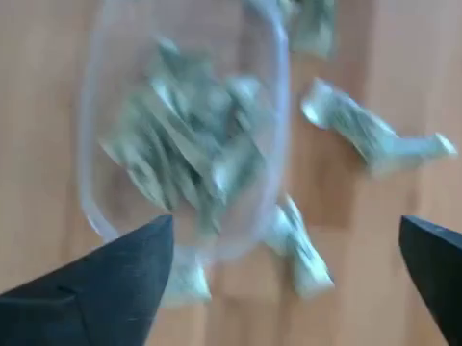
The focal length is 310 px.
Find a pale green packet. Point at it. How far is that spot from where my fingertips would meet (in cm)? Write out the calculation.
Where the fingertips would meet: at (291, 227), depth ≈ 10.9 cm
Pale green packet: at (393, 153), depth ≈ 19.6 cm
Forward = object depth - fingertip depth = 19.6 - 10.9 = 8.7 cm
Right of the fingertips ≈ 7.3 cm
Down from the fingertips ≈ -3.2 cm
Total distance = √(forward² + right² + down²) = √(8.7² + 7.3² + (-3.2)²) = 11.8 cm
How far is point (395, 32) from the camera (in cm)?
20.6
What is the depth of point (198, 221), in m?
0.20
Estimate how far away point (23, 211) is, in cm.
19.0
